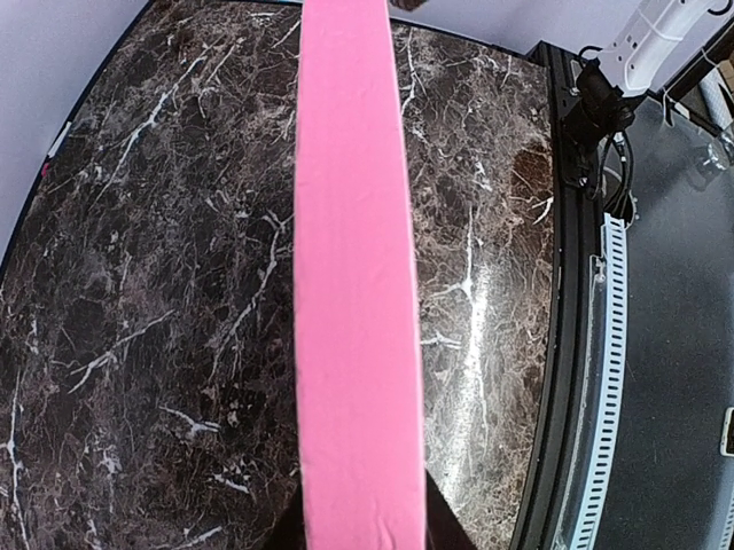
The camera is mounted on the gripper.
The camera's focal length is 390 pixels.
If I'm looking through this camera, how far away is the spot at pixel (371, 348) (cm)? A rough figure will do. 6
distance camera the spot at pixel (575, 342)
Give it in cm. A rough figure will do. 42
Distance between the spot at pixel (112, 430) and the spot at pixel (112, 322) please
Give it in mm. 122
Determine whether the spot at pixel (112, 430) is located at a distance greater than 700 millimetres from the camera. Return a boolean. False
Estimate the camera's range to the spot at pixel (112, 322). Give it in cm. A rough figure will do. 39
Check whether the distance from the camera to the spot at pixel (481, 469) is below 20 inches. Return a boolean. True
